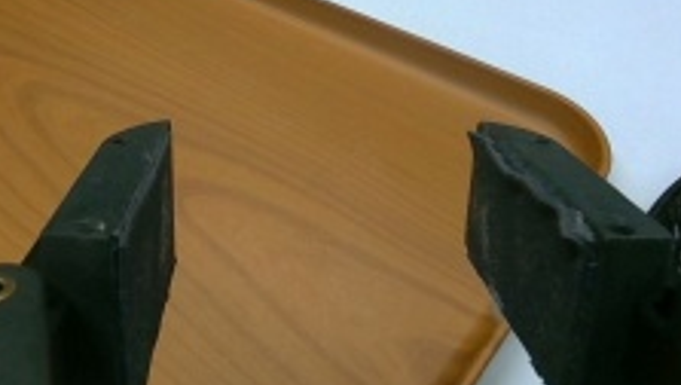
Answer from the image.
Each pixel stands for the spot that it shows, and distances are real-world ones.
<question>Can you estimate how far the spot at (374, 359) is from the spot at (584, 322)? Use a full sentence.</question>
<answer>The distance of the spot at (584, 322) from the spot at (374, 359) is about 0.118 meters.</answer>
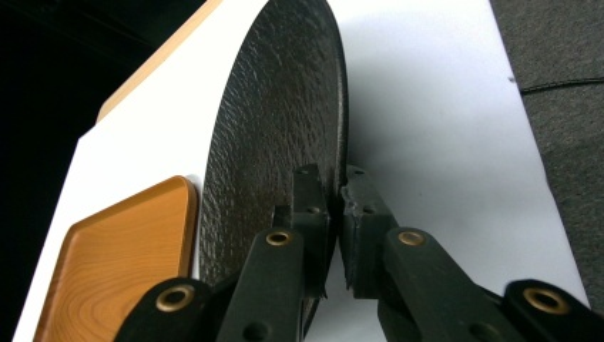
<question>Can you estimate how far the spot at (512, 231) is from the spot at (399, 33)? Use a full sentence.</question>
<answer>The distance of the spot at (399, 33) from the spot at (512, 231) is about 0.130 meters.</answer>
